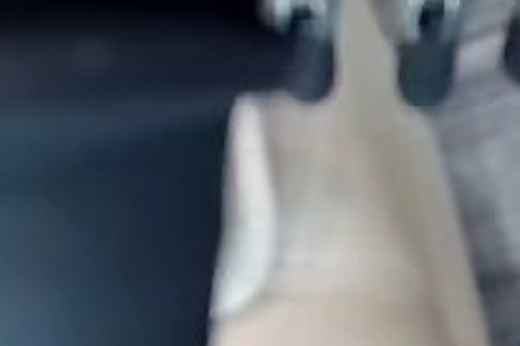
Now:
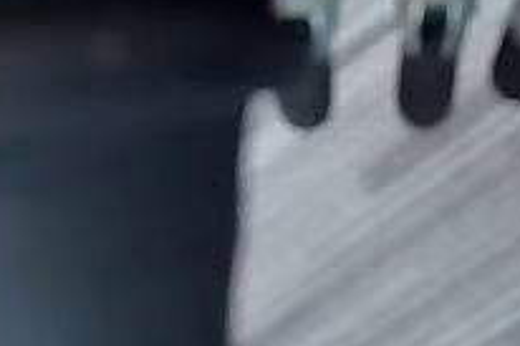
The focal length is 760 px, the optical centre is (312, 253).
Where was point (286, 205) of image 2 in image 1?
out of view
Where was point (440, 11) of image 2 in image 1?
on the gripper
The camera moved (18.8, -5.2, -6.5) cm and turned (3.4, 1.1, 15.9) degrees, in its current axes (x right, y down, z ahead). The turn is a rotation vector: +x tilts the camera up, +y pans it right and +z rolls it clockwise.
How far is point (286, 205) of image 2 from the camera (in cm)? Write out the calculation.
In image 1: out of view, so can't triangulate
Depth ≈ 68.4 cm
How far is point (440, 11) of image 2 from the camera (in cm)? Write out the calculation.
In image 1: it moves with the camera, so can't triangulate
Depth ≈ 14.8 cm
